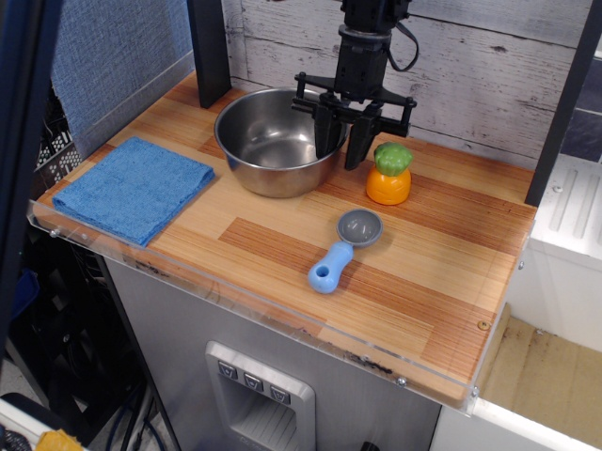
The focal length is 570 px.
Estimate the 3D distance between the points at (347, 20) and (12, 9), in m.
0.313
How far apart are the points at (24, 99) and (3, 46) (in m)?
0.017
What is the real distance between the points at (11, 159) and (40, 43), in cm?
3.6
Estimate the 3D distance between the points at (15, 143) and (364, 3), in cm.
31.7
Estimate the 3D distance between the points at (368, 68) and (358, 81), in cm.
1.3
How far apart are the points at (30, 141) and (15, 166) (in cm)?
0.9
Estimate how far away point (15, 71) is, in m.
0.167
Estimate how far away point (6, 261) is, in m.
0.184
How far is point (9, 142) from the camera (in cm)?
17.2
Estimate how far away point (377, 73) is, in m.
0.464
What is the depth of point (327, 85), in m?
0.463
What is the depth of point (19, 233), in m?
0.186
